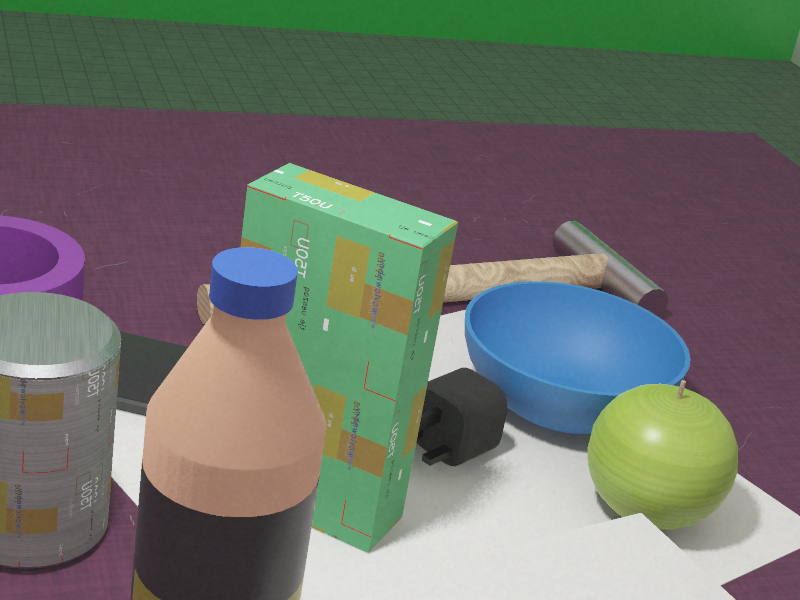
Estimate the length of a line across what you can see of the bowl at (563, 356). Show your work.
Physical size ≈ 12.6 cm
Endpoints: (464, 332), (678, 385)
Apparent size = √((678 - 464)² + (385 - 332)²) = 220 px
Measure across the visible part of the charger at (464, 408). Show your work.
Physical size ≈ 5.4 cm
Endpoints: (454, 465), (472, 370)
Apparent size = √((472 - 454)² + (465 - 370)²) = 97 px
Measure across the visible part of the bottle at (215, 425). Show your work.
Physical size ≈ 6.5 cm
Endpoints: (146, 419), (325, 435)
Apparent size = √((325 - 146)² + (435 - 419)²) = 180 px
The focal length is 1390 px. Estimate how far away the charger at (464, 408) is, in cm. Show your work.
Distance from the camera = focal length × physical size / apparent size = 1390 × 5.4 / 97 = 77.4 cm
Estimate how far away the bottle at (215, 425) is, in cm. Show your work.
Distance from the camera = focal length × physical size / apparent size = 1390 × 6.5 / 180 = 50.2 cm
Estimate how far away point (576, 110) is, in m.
3.672
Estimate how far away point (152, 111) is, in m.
1.181
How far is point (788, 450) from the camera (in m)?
0.845
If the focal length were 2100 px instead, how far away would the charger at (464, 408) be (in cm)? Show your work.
Distance from the camera = focal length × physical size / apparent size = 2100 × 5.4 / 97 = 116.9 cm
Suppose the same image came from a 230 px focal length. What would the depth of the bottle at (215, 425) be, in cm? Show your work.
Distance from the camera = focal length × physical size / apparent size = 230 × 6.5 / 180 = 8.3 cm
